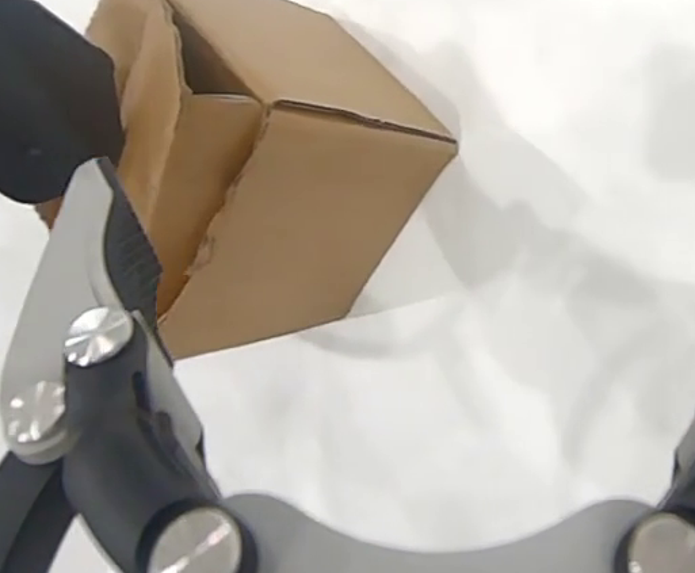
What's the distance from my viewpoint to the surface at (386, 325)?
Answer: around 220 mm
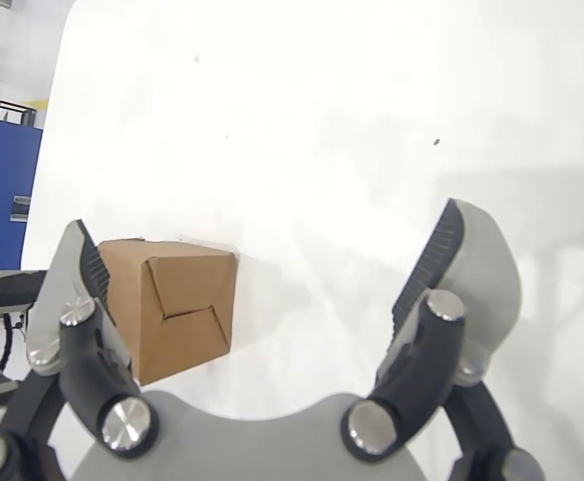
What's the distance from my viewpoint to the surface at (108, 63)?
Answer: around 448 mm
